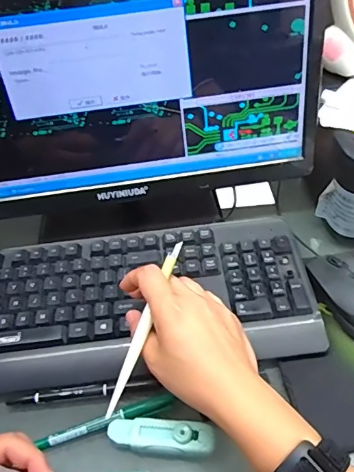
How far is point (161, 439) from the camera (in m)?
0.358
